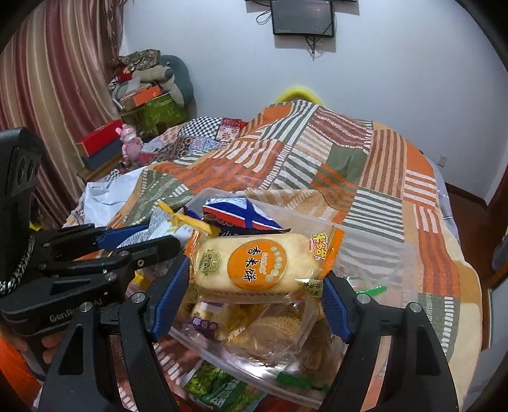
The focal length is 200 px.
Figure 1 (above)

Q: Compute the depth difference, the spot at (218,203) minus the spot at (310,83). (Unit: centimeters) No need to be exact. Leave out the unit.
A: -94
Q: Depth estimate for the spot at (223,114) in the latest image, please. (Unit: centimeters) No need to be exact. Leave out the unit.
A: 153
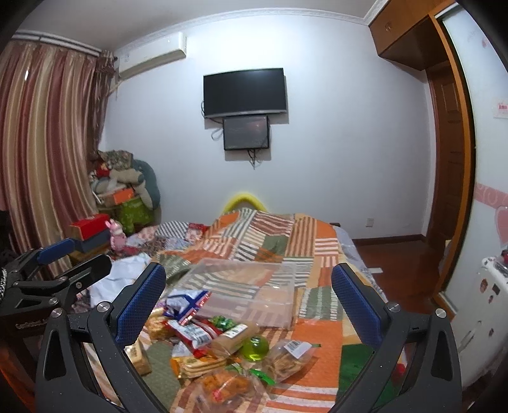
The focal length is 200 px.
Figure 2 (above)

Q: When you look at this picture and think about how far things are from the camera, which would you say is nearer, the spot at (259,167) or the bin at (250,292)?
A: bin at (250,292)
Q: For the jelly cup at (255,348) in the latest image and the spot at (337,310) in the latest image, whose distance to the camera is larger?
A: spot at (337,310) in the latest image
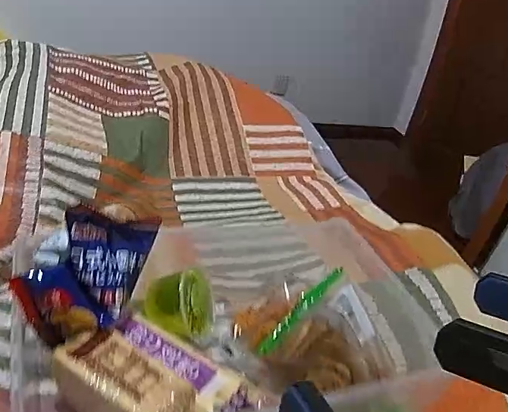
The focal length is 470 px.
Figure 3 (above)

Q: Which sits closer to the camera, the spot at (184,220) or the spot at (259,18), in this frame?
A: spot at (184,220)
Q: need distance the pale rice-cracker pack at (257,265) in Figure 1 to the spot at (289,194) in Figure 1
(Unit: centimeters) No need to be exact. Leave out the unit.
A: 28
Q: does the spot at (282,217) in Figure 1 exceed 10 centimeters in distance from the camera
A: yes
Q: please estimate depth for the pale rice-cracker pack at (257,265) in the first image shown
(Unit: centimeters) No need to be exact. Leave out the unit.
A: 9
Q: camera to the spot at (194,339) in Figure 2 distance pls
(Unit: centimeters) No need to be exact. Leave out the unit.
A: 26
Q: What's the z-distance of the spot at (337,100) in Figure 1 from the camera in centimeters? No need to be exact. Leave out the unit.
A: 112
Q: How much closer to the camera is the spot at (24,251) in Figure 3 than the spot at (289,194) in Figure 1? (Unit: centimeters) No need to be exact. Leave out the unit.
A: 9
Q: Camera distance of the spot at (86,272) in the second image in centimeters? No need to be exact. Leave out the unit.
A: 10
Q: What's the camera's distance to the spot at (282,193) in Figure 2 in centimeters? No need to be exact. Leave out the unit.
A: 177
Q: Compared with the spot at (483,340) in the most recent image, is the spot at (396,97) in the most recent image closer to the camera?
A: no
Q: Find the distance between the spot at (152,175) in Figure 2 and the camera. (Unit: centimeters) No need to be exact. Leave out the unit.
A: 180
